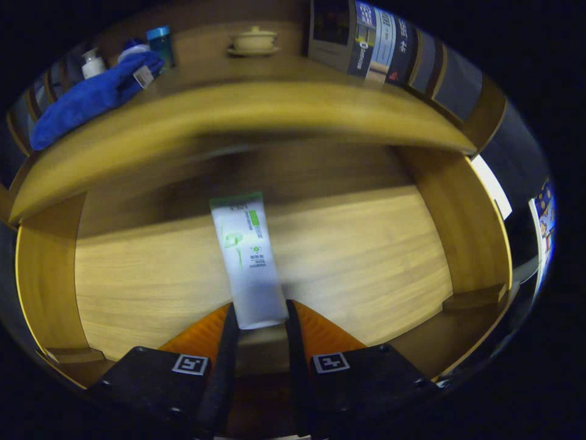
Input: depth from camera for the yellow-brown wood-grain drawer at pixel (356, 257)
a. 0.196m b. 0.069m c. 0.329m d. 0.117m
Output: a
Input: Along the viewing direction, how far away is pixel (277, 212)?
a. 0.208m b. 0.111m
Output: a
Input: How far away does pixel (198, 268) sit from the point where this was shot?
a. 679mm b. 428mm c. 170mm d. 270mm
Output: c
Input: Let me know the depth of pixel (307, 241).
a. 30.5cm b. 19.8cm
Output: b
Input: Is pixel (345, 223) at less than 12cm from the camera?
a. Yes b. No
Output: b
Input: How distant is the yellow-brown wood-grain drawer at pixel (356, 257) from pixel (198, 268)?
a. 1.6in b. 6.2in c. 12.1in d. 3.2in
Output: b
